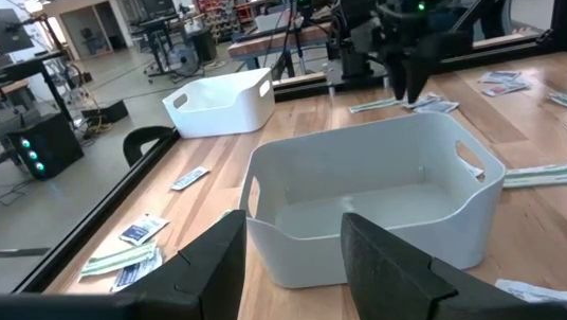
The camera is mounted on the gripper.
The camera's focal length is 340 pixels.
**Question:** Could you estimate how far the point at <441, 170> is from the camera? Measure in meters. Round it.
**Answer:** 0.35 meters

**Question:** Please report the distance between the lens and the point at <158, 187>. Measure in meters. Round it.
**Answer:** 0.53 meters

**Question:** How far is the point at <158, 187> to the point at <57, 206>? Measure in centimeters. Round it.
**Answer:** 253 centimeters

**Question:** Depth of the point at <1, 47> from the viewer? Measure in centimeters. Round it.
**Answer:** 266 centimeters

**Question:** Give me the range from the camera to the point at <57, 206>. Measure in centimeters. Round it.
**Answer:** 251 centimeters

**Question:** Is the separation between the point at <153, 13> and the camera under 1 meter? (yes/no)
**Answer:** no

